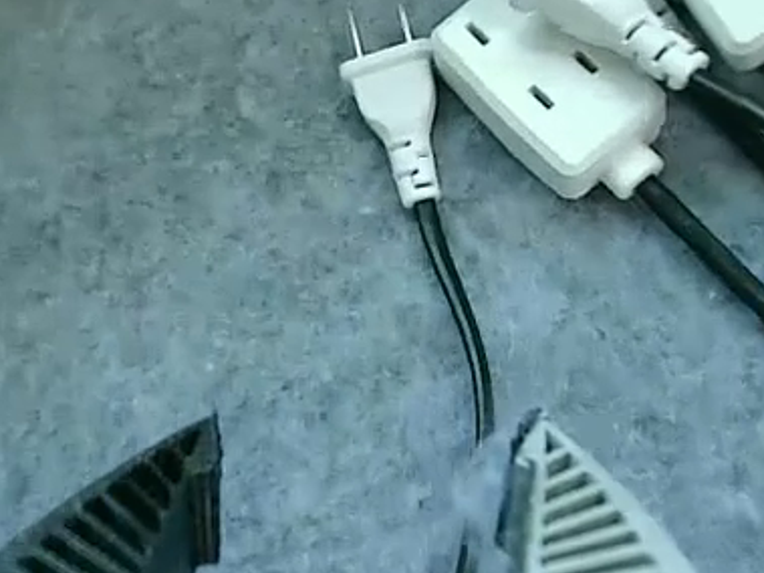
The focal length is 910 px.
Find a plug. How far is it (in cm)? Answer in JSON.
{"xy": [390, 81], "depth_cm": 22.7}
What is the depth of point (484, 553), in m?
0.20
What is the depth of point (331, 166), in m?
0.24
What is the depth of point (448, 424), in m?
0.21
